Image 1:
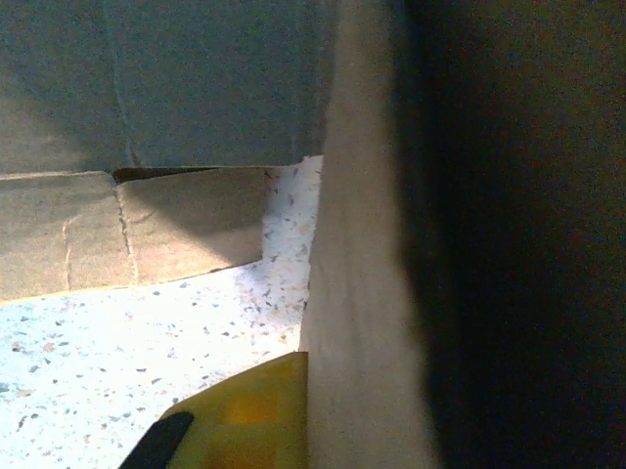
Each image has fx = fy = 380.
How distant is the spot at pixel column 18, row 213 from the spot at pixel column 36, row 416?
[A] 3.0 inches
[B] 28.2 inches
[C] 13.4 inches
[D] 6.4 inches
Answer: A
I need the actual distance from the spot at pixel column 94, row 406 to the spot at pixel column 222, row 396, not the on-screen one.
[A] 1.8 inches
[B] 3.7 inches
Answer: B
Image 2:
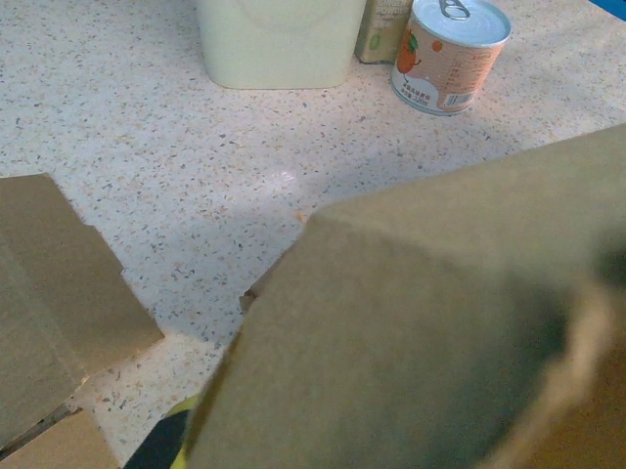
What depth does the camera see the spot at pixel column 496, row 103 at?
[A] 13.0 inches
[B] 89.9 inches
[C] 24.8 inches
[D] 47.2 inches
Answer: A
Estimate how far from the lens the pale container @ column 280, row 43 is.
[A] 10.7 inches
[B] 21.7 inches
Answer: A
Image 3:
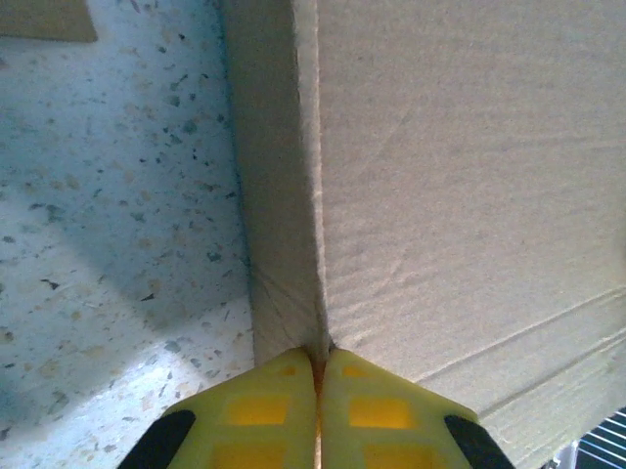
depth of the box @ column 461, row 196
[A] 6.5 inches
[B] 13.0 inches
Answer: A
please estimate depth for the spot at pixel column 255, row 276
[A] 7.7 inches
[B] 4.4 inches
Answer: B
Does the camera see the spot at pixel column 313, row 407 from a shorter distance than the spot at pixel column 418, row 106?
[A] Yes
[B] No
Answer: A
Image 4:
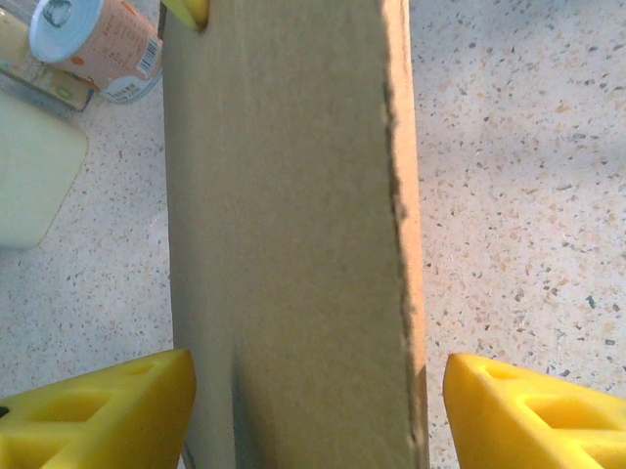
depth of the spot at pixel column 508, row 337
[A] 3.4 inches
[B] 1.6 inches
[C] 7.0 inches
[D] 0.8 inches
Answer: C
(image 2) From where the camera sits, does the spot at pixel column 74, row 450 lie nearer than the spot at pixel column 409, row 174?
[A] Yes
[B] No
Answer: A
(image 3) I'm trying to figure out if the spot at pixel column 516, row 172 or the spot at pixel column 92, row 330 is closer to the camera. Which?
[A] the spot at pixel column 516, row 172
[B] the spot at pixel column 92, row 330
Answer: B
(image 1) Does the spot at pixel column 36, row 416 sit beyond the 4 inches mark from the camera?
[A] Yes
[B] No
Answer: A
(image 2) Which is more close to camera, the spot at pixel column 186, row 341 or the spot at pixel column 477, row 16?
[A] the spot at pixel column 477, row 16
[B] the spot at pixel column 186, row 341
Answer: B
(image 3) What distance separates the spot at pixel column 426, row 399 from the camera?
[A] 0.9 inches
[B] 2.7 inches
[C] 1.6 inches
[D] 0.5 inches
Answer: B
